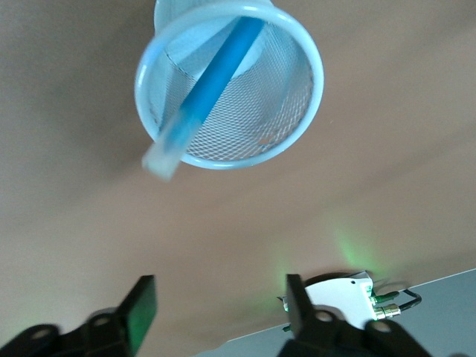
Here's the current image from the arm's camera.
left-right and up-down from the tool axis to the light blue cup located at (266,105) - 1.1in right, then 4.1in up
the light blue cup forward offset from the jaw tips along the gripper's axis - 1.6in
